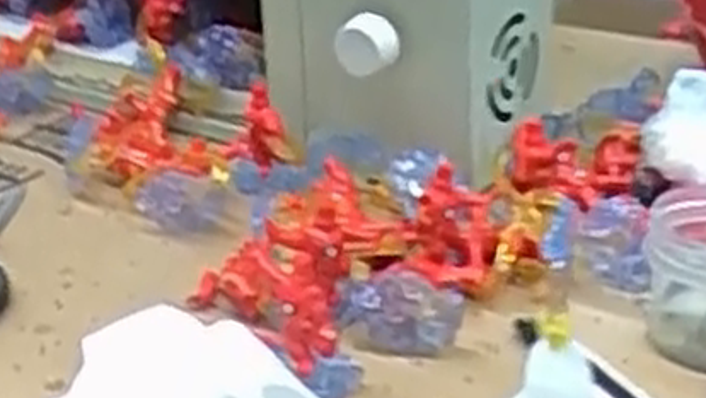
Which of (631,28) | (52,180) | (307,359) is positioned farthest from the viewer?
(631,28)

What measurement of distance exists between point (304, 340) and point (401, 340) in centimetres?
4.5

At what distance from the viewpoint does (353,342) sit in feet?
1.584

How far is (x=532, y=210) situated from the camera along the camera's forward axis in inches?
21.18

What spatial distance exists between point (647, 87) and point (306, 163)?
0.167 metres

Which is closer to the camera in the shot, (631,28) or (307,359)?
(307,359)

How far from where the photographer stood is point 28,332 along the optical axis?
50.1 centimetres

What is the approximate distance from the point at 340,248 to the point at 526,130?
102 millimetres

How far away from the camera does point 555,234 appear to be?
0.534 metres

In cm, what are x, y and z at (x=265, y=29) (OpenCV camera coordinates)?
(-4.7, -9.0, 68.5)

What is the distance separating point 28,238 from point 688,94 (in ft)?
0.982

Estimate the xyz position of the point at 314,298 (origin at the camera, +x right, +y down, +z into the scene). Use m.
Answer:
(-0.013, 0.033, 0.438)

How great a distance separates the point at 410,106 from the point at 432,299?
18.6 centimetres

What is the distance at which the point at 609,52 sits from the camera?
0.828 meters

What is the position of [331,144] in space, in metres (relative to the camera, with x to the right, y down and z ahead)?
(-0.010, -0.025, 0.585)

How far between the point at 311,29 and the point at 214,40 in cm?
7.4

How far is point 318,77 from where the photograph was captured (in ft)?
2.203

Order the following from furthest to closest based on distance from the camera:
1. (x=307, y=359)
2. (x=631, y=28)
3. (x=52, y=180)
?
(x=631, y=28) → (x=52, y=180) → (x=307, y=359)

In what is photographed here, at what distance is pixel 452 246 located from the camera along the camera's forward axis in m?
0.519

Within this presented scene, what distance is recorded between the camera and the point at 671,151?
1.824 ft

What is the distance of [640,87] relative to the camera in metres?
0.625

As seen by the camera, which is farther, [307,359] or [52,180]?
[52,180]

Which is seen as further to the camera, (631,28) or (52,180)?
(631,28)
